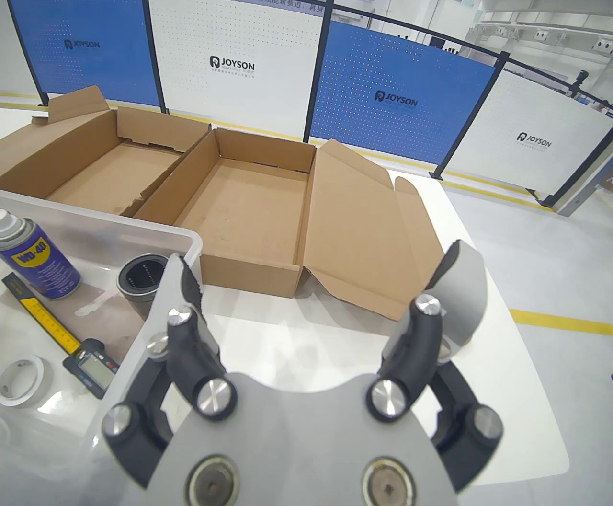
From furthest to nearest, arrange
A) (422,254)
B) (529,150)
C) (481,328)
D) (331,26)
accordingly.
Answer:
(529,150) > (331,26) > (422,254) > (481,328)

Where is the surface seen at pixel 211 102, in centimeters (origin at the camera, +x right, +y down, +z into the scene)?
(-94.6, -140.6, 222.3)

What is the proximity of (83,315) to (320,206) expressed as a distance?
324mm

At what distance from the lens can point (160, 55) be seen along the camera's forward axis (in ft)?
6.344

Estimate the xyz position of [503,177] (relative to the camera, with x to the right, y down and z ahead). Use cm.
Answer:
(213.0, -71.7, 237.9)

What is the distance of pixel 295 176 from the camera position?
0.501 metres

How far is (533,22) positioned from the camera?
6.562ft

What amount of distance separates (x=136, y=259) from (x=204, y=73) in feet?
8.275

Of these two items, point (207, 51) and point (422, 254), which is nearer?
point (422, 254)

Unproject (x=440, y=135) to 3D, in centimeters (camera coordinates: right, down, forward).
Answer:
(130.9, -105.5, 218.7)

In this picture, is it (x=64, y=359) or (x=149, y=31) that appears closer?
(x=64, y=359)

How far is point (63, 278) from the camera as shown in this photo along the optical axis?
0.242 m

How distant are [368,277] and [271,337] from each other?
5.58 inches

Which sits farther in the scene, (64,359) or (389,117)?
(389,117)

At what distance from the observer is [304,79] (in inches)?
78.32

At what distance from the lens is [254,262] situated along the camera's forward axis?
26.0 cm

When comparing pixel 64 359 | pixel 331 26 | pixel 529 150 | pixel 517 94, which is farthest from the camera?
pixel 529 150

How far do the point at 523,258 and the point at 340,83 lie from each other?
208.4 cm

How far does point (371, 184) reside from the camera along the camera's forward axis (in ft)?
1.568

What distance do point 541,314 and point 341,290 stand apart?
6.079ft

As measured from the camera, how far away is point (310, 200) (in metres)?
0.350

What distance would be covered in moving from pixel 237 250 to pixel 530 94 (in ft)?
9.180

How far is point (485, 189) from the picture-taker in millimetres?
2394
